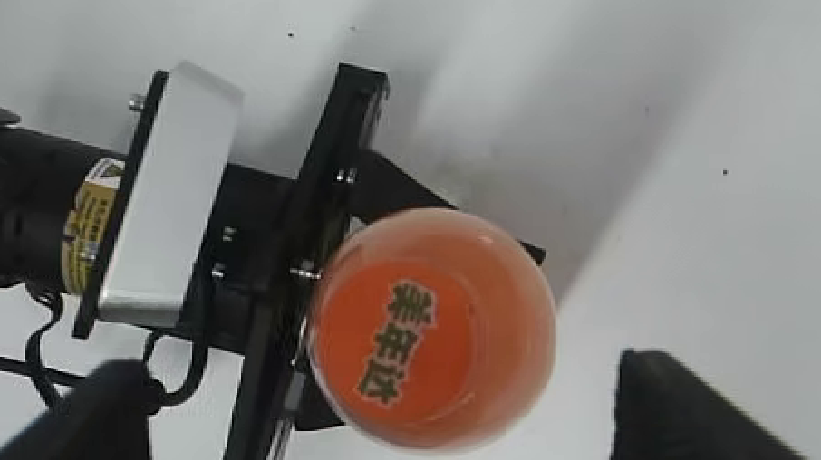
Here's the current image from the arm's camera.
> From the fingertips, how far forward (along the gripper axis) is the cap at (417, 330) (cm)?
3.2 cm
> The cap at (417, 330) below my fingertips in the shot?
no
